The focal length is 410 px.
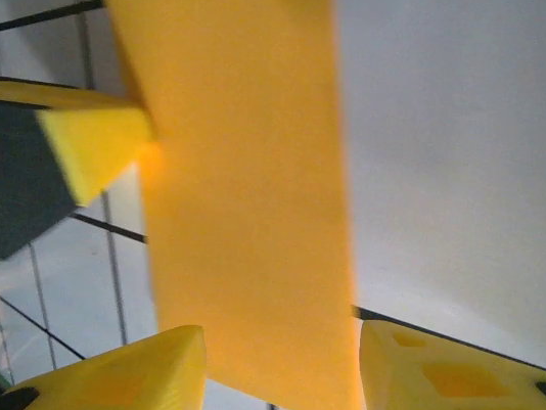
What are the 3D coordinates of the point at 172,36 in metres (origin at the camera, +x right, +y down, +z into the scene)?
(-0.036, -0.060, 0.141)

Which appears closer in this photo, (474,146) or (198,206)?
(474,146)

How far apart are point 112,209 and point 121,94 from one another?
56 millimetres

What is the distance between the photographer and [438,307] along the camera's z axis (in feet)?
0.350

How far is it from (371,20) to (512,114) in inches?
1.56

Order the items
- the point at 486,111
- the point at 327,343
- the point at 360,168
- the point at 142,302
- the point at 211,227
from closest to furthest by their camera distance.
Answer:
the point at 486,111 < the point at 360,168 < the point at 327,343 < the point at 211,227 < the point at 142,302

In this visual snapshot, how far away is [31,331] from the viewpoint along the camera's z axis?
0.308 m

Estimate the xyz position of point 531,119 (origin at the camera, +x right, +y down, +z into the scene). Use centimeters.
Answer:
(5.4, -1.8, 8.4)

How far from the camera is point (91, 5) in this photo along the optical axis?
0.540 ft

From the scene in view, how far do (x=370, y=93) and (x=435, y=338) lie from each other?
0.198 ft

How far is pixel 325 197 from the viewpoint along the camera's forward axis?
4.69 inches

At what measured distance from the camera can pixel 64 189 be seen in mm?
135

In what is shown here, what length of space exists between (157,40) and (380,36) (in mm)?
85

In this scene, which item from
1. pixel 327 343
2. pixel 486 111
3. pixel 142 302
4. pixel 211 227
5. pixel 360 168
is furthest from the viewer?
pixel 142 302

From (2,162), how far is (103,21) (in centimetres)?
7.3

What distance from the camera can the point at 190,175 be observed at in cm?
15.2

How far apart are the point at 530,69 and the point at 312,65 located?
52 millimetres

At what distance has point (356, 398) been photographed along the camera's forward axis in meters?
0.129

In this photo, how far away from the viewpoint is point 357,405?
0.130 meters

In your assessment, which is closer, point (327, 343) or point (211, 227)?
point (327, 343)

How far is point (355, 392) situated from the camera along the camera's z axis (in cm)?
12.9

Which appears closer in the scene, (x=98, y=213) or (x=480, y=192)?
(x=480, y=192)

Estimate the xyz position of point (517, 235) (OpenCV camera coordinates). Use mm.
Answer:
(55, 7, 91)
